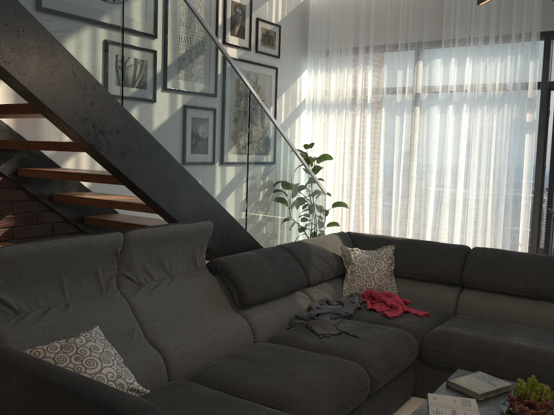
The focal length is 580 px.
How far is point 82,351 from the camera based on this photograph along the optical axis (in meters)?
2.19

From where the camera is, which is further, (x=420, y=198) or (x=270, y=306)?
(x=420, y=198)

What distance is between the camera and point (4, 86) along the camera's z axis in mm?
3519

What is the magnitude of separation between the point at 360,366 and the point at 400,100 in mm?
3582

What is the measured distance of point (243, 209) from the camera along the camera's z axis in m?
3.73

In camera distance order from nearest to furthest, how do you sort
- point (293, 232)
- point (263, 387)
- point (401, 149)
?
point (263, 387) < point (293, 232) < point (401, 149)

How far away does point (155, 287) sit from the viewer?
2872mm

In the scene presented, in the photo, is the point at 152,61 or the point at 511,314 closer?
the point at 152,61

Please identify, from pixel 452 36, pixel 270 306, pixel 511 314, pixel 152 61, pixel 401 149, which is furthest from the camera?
pixel 401 149

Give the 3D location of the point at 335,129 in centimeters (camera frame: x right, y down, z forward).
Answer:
(61, -83, 614)

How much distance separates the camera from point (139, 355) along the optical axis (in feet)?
8.18

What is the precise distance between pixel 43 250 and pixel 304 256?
1841 millimetres

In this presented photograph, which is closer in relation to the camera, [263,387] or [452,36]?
[263,387]

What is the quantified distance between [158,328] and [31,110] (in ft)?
3.86

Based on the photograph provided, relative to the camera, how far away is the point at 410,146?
5733 mm

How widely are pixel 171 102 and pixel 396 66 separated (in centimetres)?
336

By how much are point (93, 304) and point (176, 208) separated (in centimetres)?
78

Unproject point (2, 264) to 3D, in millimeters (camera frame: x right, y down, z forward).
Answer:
(-1040, 215, 2177)

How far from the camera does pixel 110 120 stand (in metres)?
2.73

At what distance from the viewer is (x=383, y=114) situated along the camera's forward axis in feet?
19.6

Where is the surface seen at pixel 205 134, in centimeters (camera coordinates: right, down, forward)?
(-42, -43, 337)

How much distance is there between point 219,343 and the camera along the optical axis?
9.41 feet

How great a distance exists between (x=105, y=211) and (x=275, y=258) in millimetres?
1464
